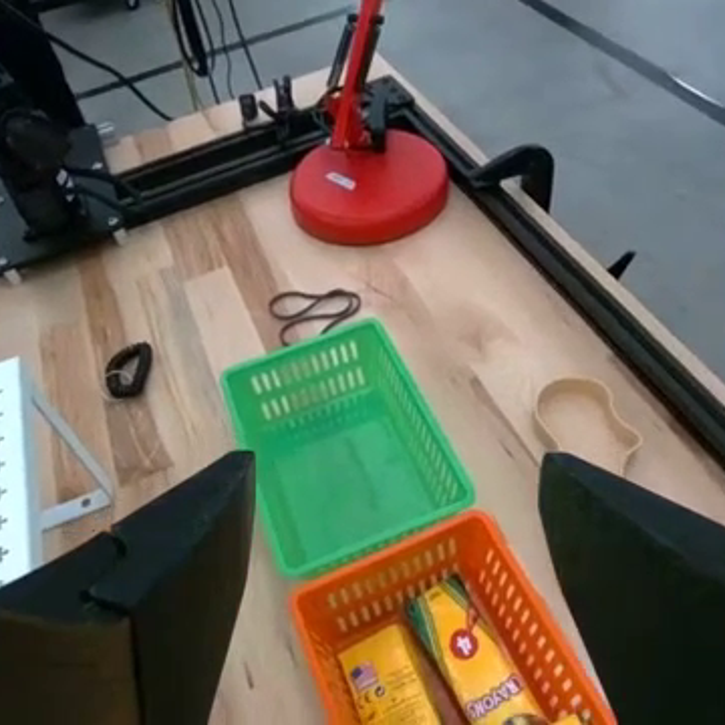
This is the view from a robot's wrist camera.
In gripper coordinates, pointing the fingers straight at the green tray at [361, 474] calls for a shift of 1 centimetre right and 16 centimetres down.
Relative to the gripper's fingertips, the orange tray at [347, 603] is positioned 1 centimetre to the left, 19 centimetres down and 19 centimetres forward.
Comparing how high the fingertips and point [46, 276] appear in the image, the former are lower.
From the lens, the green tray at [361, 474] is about 43 centimetres away.
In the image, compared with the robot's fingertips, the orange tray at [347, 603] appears lower.
